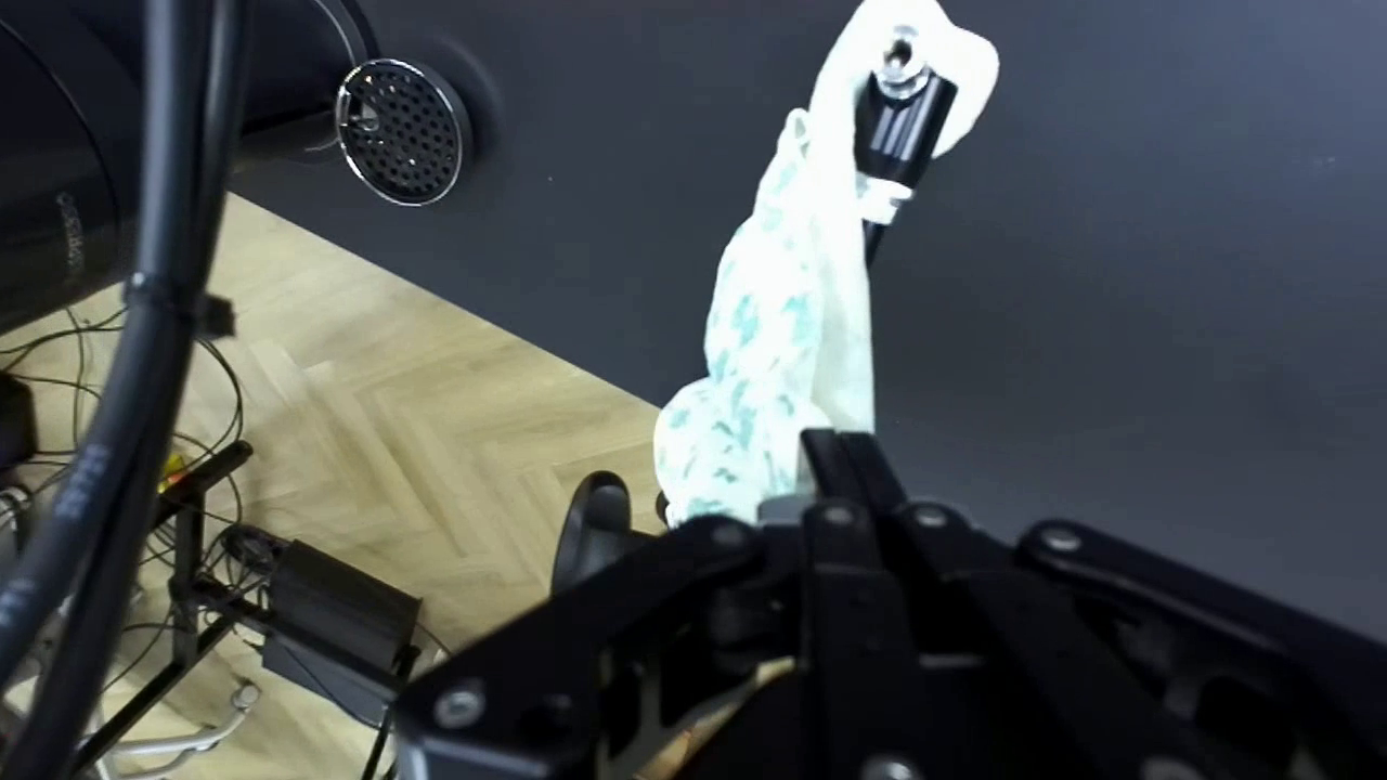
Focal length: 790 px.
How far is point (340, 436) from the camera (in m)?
1.833
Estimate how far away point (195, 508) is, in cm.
187.5
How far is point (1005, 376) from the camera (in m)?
0.529
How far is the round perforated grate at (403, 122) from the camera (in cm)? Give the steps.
Real span ≈ 9.1 cm
Opposite edges: (403, 62), (403, 204)
Span in the image = 204 - 62 = 142 px
Distance from the camera = focal length * real span / span in the image = 790 * 9.1 / 142 = 50.6 cm
